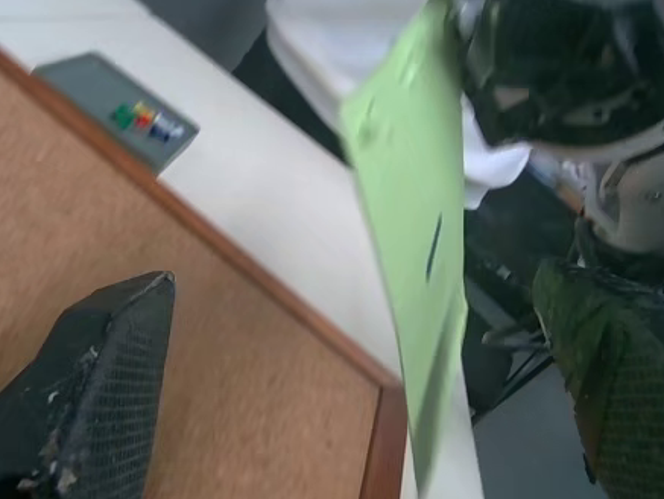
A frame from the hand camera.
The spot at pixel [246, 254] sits 0.322 m from the camera.
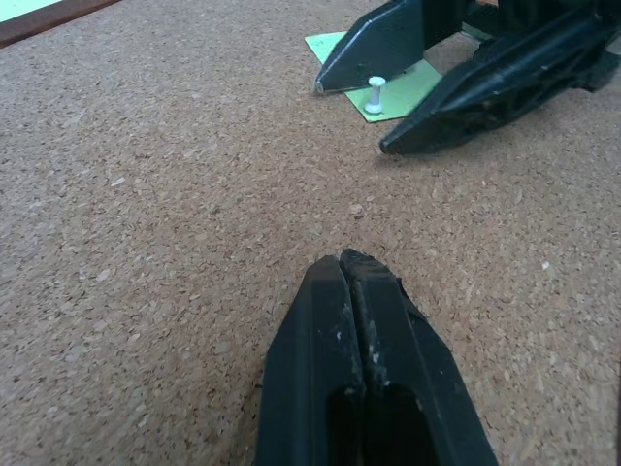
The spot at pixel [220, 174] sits 0.128 m from the camera.
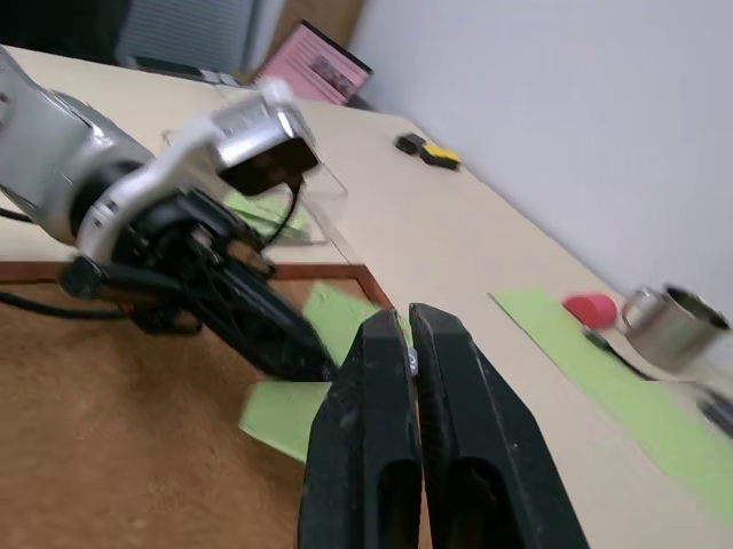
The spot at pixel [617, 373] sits 0.456 m from the camera.
